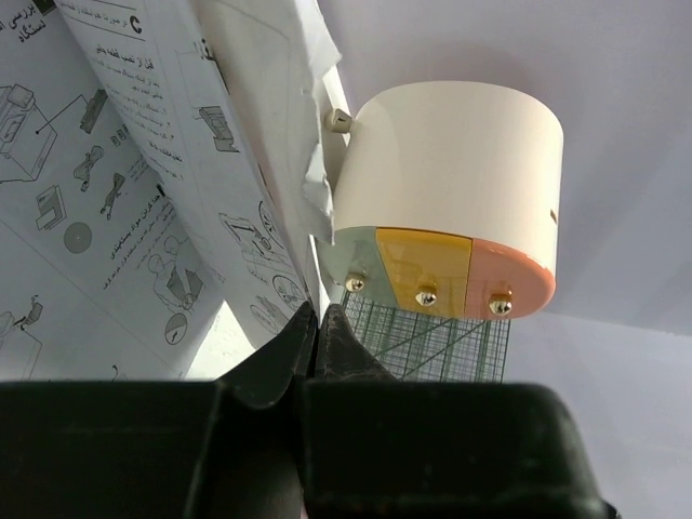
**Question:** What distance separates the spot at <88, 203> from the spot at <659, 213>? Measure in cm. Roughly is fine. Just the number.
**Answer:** 70

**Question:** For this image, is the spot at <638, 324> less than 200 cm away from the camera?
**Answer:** Yes

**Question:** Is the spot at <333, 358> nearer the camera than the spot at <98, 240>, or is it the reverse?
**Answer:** spot at <333, 358>

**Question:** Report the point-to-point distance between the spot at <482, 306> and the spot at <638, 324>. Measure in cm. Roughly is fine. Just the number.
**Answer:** 72

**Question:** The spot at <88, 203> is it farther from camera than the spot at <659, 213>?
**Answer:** No

